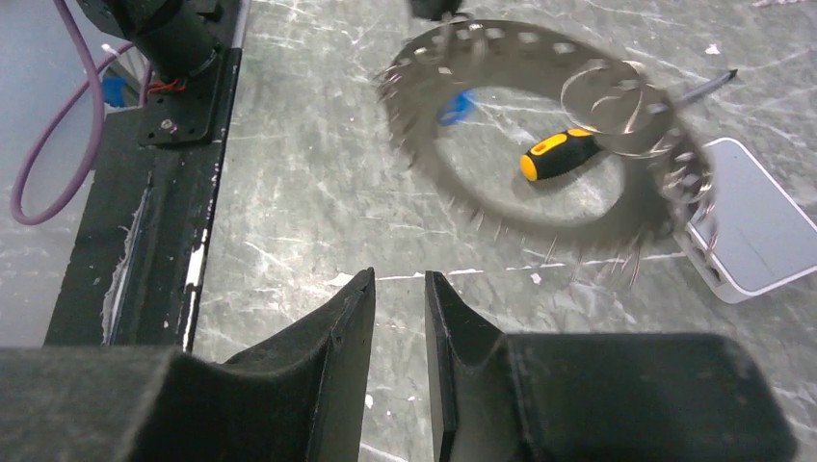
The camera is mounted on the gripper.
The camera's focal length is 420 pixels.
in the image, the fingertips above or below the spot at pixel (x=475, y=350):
above
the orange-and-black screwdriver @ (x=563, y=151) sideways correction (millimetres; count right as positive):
+112
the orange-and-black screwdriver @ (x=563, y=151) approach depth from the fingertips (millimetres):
157
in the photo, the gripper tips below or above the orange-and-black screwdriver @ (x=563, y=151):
below
